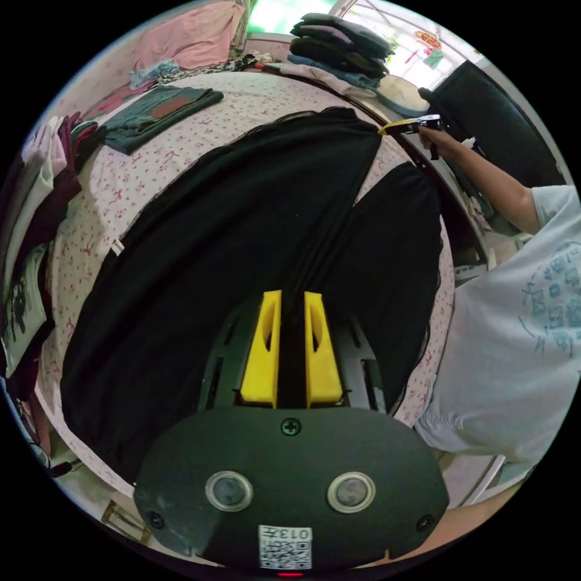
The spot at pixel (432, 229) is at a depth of 33 cm.
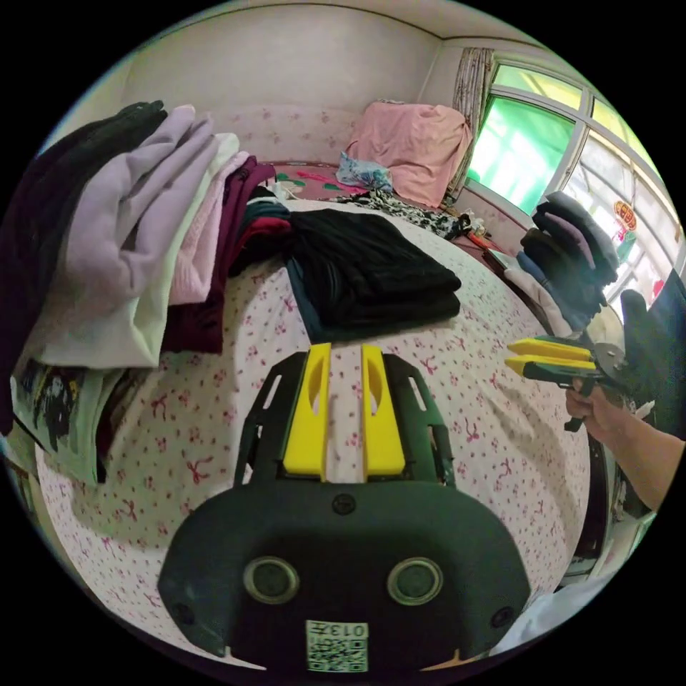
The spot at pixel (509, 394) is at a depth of 18 cm.
